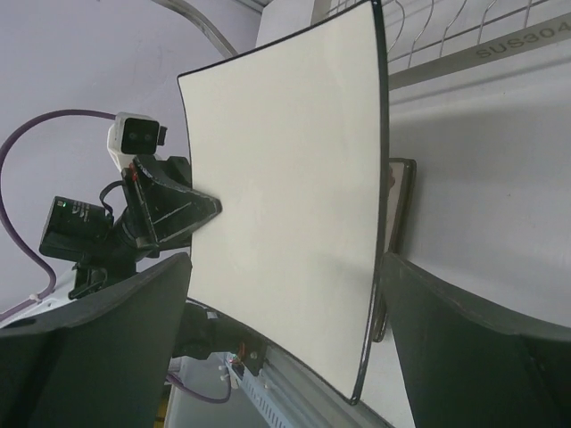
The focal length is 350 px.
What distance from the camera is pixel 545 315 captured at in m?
0.275

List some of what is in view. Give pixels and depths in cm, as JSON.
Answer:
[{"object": "white plate", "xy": [285, 177], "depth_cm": 23.3}]

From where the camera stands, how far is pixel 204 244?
12.65 inches

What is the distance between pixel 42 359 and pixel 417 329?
0.097 metres

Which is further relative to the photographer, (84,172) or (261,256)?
(84,172)

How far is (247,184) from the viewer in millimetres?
269

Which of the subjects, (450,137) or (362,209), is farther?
(450,137)

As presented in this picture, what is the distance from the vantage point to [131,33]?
2.532 feet

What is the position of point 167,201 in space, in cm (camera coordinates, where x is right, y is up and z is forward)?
(-11.5, 1.6, 33.6)

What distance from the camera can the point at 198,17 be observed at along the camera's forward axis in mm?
416

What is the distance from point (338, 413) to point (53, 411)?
1.448 feet

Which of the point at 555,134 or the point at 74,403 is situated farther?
the point at 555,134

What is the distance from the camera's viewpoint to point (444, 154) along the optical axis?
37.5 cm

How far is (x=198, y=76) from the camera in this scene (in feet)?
0.946

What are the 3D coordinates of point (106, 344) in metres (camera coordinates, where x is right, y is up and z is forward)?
(-0.043, -0.030, 0.082)

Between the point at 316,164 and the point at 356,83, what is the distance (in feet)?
0.170

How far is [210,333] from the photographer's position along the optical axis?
2.034 feet

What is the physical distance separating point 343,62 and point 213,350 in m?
0.580
